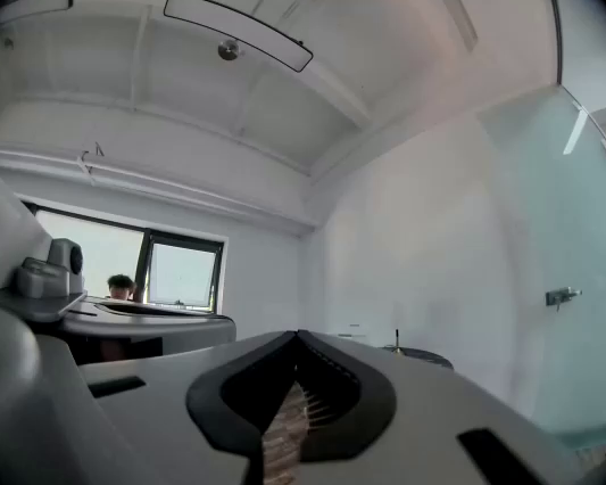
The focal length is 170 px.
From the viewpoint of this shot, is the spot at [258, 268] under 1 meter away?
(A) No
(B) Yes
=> (A) No
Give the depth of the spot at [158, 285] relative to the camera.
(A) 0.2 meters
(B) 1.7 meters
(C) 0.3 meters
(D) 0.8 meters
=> (B) 1.7 meters
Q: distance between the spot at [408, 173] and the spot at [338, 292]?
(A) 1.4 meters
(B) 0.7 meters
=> (A) 1.4 meters
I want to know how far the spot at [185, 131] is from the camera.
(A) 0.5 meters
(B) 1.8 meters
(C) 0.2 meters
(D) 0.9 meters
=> (B) 1.8 meters
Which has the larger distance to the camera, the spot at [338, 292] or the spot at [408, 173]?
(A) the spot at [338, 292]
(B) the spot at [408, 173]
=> (A) the spot at [338, 292]
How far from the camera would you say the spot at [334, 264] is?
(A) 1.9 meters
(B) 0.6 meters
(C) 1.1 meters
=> (A) 1.9 meters
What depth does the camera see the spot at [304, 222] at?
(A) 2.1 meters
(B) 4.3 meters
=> (A) 2.1 meters
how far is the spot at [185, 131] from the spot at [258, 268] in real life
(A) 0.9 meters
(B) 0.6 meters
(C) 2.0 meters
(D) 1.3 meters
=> (C) 2.0 meters
